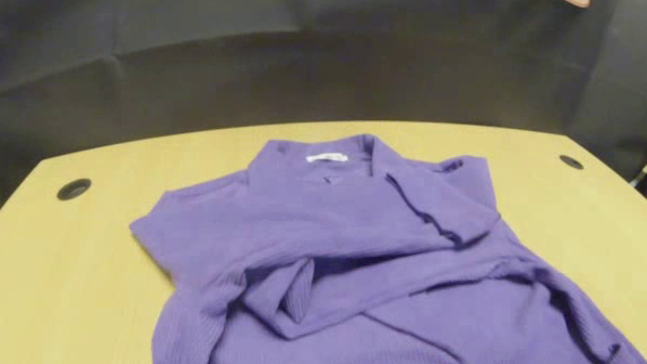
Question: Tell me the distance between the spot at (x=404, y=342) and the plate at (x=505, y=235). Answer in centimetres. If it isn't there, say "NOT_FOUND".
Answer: NOT_FOUND

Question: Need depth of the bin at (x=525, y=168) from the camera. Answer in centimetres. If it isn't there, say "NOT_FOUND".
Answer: NOT_FOUND

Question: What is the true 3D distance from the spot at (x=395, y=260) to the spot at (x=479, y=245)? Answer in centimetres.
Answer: roughly 8.9 cm

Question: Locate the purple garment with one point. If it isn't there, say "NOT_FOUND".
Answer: (x=357, y=311)

